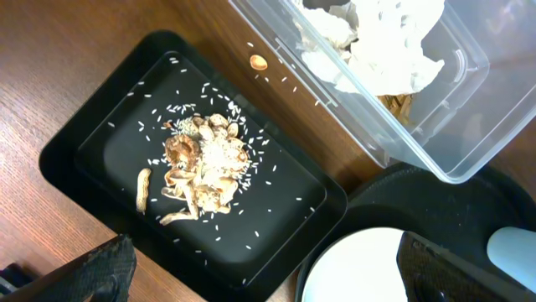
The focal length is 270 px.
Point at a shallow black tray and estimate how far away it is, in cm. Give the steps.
Position in the image: (95, 154)
Opposite edges: (96, 92), (290, 271)
Size in pixels = sqrt((290 - 96)**2 + (271 - 92)**2) = 264 px
Real size ~ 27.4 cm
Distance from the camera = focal length * real size / size in pixels = 270 * 27.4 / 264 = 28.0 cm
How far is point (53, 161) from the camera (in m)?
0.270
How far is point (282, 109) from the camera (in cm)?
32.0
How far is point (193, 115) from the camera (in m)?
0.303
